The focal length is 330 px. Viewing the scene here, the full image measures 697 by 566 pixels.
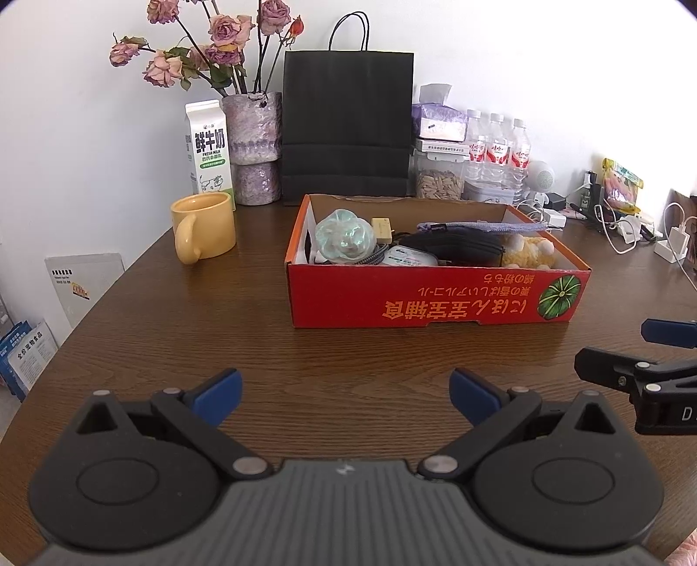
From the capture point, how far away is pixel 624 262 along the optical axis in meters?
0.490

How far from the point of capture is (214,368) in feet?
0.872

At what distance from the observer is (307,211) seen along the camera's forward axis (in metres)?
0.419

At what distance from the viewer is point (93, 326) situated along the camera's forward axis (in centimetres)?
30.1

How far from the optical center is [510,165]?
66.6 cm

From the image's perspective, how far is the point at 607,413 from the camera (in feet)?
0.213

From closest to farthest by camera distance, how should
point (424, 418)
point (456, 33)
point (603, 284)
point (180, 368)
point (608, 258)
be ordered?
point (424, 418)
point (180, 368)
point (603, 284)
point (608, 258)
point (456, 33)

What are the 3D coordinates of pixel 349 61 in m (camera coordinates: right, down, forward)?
(0.007, -0.443, 0.514)

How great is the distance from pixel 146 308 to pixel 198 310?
7.5cm

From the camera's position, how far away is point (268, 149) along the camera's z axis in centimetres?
59.6

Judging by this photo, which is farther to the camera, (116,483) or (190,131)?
(190,131)

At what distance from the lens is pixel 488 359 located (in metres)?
0.278

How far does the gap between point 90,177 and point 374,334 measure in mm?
938

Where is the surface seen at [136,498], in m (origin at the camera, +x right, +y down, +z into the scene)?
(-0.039, 0.038, 0.041)

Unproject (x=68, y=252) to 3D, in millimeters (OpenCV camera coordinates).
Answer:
(-955, -132, 808)

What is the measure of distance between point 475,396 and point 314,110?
60.7 centimetres

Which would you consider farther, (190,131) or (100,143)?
(100,143)

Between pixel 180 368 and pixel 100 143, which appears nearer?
pixel 180 368

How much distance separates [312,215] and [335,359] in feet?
0.841

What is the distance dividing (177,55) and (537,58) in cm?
82.2

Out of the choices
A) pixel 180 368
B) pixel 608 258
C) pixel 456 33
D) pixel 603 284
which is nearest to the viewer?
pixel 180 368

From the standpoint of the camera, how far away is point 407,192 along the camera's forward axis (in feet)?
2.214

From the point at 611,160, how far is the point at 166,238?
3.708 feet
